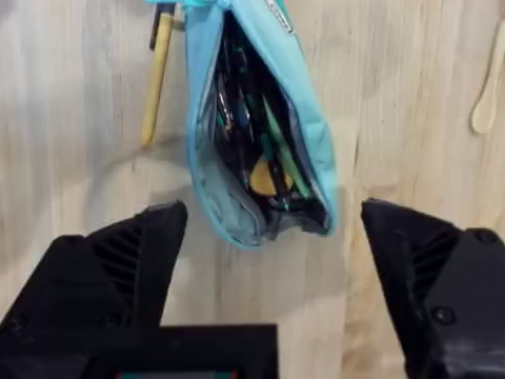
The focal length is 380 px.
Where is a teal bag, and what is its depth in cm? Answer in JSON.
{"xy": [249, 224], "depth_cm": 31.3}
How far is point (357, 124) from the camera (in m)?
0.37
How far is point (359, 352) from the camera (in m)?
0.42
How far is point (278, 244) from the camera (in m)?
0.38
